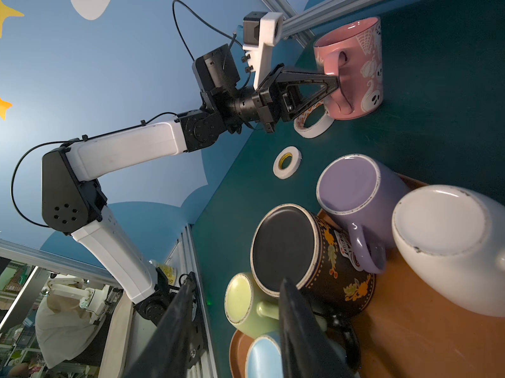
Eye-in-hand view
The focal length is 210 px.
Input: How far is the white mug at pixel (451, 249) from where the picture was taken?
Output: 5.7 in or so.
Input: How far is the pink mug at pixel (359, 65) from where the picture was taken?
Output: 11.6 in or so.
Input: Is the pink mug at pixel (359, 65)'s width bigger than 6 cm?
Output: yes
